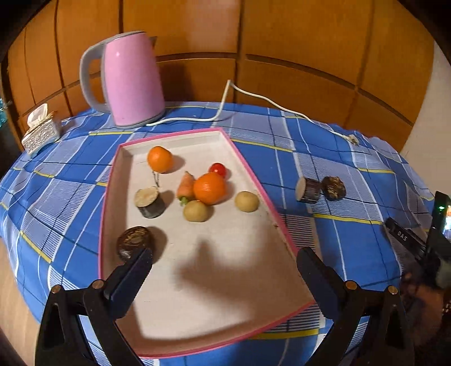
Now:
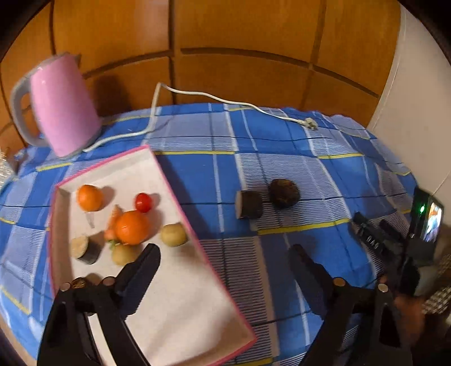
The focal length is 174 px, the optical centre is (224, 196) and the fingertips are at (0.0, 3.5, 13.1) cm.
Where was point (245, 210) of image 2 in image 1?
[307, 193]
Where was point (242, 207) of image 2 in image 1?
[304, 190]
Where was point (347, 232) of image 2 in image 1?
[379, 232]
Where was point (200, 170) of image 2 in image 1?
[264, 158]
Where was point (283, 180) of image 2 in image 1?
[334, 177]
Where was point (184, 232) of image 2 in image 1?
[258, 201]
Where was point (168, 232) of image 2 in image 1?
[245, 197]
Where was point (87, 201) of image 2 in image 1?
[159, 161]
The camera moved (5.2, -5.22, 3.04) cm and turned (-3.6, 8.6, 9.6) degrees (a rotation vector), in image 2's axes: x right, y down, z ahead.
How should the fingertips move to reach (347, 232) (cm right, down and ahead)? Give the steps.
Same point in image 1: (379, 232)
Lens distortion: too large to triangulate
Depth by eye ≈ 21.6 cm
Right of the camera ≈ 19.2 cm
Down from the camera ≈ 5.6 cm
From the fingertips = (right, down, depth) − fingertips = (19.2, 5.6, 21.6) − (0.0, 3.5, 13.1) = (19.2, 2.1, 8.5) cm
Between the fingers? no
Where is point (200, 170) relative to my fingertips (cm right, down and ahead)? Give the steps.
Same point in image 1: (264, 158)
Lens distortion: too large to triangulate
Depth by eye ≈ 27.2 cm
Right of the camera = (x − centre x) × depth / focal length = (200 − 224) × 27.2 / 174 = -3.8 cm
Down from the camera = (y − centre y) × depth / focal length = (170 − 196) × 27.2 / 174 = -4.1 cm
From the fingertips = (right, down, depth) − fingertips = (-3.8, -4.1, 27.2) − (0.0, 3.5, 13.1) = (-3.8, -7.6, 14.1) cm
Between the fingers? no
